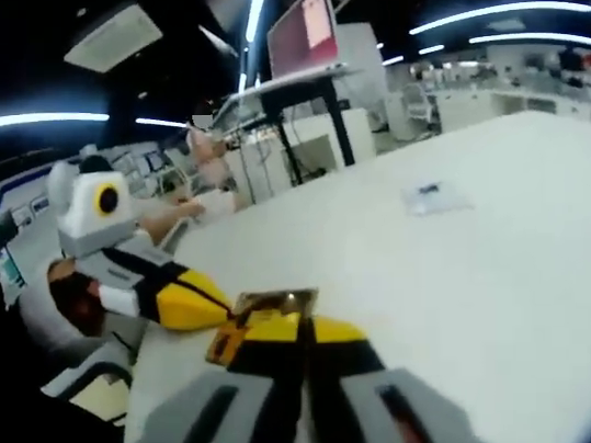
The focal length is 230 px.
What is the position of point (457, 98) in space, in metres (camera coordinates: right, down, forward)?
(1.816, -1.396, 1.837)

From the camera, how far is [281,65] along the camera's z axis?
568 mm

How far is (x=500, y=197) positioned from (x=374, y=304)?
16.7 centimetres

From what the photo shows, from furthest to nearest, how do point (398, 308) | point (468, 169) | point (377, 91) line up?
point (377, 91)
point (468, 169)
point (398, 308)

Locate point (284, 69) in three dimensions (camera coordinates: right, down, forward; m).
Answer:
(-0.037, -0.440, 0.563)

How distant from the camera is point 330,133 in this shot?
5.810 feet

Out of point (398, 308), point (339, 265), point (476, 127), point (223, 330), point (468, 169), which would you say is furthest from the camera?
point (476, 127)

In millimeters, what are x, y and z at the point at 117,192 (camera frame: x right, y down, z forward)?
(-150, -23, 151)

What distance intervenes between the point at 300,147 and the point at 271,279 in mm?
1557

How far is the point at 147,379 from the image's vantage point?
4.36 inches

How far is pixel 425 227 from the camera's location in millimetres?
166

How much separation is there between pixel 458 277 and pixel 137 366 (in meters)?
0.240

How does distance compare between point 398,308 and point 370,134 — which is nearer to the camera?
point 398,308

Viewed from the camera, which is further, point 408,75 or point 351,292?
point 408,75

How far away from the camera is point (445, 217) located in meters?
0.165

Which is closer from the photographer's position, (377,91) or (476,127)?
(476,127)

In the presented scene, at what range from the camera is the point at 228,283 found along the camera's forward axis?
192mm

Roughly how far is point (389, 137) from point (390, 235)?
4028 millimetres

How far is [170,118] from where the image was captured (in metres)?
4.341

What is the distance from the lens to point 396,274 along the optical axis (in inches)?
5.40

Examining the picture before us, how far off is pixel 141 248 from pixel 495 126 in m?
0.666

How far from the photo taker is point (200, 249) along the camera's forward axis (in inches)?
10.94

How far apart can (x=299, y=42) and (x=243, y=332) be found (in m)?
0.618
